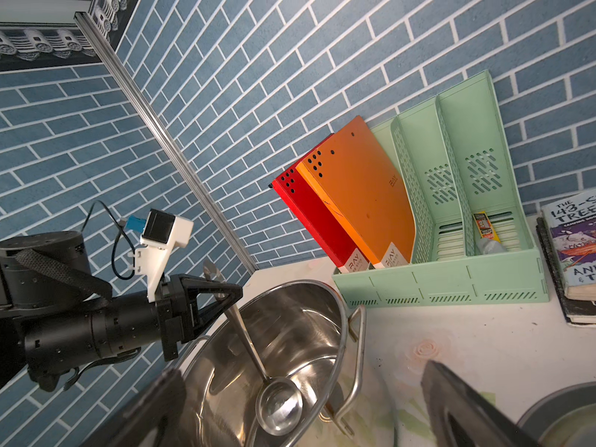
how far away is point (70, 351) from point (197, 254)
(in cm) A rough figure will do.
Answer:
About 68 centimetres.
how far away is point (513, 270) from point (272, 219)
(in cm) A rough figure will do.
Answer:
About 68 centimetres.
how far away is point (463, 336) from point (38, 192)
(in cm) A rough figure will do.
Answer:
About 98 centimetres.
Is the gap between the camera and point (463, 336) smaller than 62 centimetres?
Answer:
Yes.
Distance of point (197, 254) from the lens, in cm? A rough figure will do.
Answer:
About 90 centimetres.
